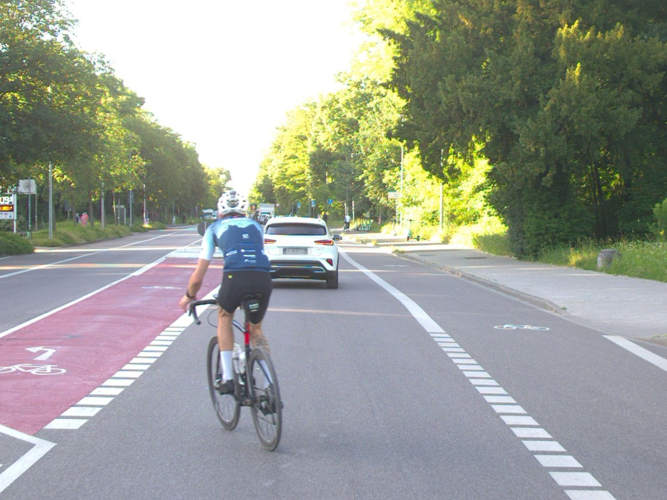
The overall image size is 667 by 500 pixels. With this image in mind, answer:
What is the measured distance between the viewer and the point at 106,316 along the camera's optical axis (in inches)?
868

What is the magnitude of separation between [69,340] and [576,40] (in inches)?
1121

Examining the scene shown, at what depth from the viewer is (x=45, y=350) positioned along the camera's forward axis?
16834mm

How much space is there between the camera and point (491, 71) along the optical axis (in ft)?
150

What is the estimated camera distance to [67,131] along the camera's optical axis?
61.2m

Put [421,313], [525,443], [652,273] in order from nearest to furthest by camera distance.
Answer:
1. [525,443]
2. [421,313]
3. [652,273]

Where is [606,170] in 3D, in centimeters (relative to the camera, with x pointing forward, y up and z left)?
(5402, 275, -951)

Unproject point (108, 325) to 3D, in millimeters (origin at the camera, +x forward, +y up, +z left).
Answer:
(20474, -990, 2958)

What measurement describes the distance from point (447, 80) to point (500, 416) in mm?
34668

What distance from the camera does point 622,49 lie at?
4471cm

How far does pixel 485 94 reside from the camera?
44.2 m

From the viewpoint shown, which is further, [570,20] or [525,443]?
[570,20]

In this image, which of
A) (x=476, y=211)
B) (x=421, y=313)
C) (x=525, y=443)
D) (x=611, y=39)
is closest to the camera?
(x=525, y=443)

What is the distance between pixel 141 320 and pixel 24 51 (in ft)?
130

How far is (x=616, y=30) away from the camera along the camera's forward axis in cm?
4717

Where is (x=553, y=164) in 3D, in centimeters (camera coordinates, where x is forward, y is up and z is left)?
(4398, 243, -625)

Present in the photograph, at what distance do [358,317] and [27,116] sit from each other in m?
39.9

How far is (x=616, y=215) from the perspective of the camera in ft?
172

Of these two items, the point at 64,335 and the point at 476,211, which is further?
the point at 476,211

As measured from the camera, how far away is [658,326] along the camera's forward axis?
22.7m

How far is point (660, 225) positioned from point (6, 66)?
27.0m

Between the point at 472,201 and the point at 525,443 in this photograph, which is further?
the point at 472,201

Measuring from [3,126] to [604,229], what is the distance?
82.8ft
